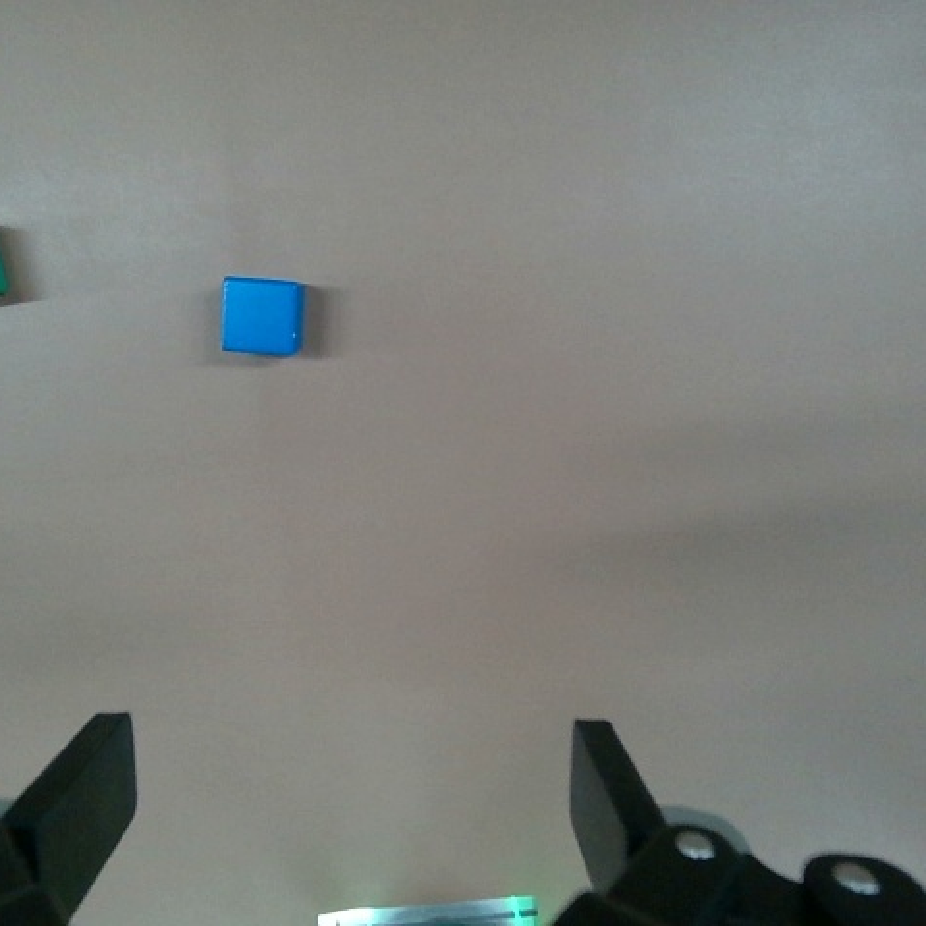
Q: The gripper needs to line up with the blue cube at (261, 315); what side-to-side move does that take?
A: Best guess: 0.085 metres left.
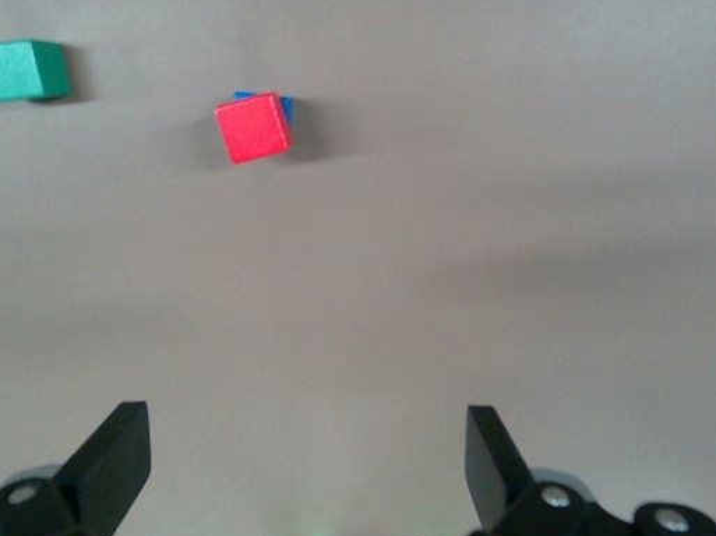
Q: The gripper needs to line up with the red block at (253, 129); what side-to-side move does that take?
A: Best guess: 0.065 metres left.
